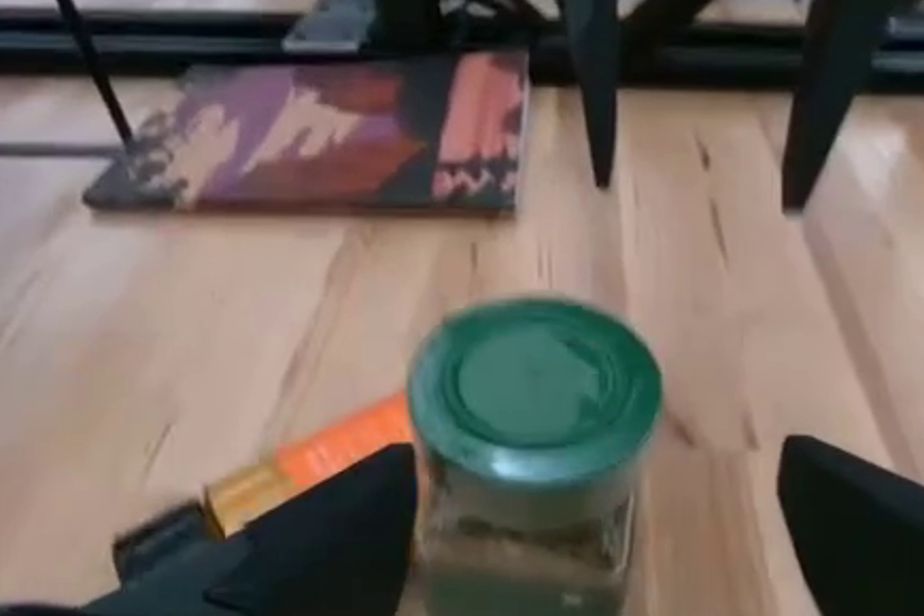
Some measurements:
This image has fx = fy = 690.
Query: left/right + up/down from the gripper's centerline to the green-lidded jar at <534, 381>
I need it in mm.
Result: 11 millimetres left; 11 millimetres up.
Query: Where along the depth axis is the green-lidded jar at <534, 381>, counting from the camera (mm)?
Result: 119 millimetres.
